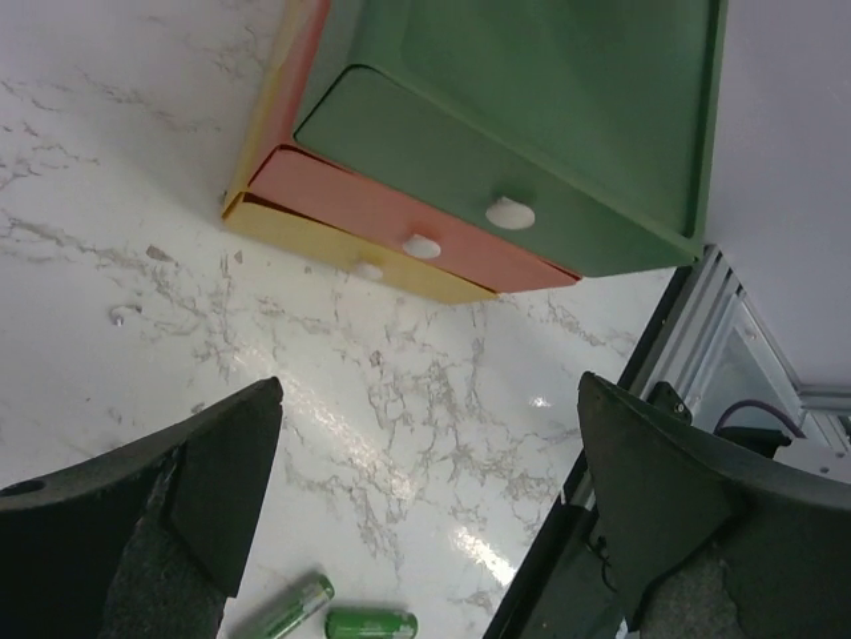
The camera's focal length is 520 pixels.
[request] Please report the distance between the fingertips and the white knob located at x=507, y=213. In centimeters, please. Number only.
[reply] 10.4
[request] Looking at the image, how far left or right of the fingertips is the yellow drawer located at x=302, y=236, in centimeters?
[reply] 7.8 left
[request] How far does the TCP still need to travel forward to reach the level of the yellow drawer, in centimeters? Number only.
[reply] 16.4
